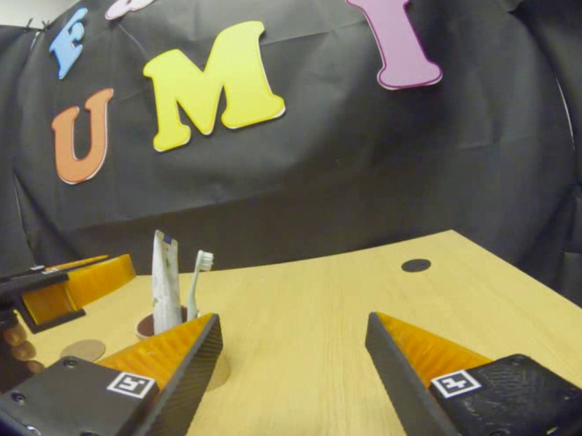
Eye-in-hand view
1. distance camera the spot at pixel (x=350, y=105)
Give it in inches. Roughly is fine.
Around 21 in.
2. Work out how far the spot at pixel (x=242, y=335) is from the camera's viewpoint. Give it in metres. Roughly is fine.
0.36 m or so.
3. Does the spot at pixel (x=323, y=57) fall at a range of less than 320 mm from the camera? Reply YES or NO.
NO
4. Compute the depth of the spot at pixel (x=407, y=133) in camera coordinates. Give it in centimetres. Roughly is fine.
Somewhere near 52 cm.
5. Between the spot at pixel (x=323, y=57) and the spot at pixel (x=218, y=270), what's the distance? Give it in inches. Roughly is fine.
Straight line: 24 in.
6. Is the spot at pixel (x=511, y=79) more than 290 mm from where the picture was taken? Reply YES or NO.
YES
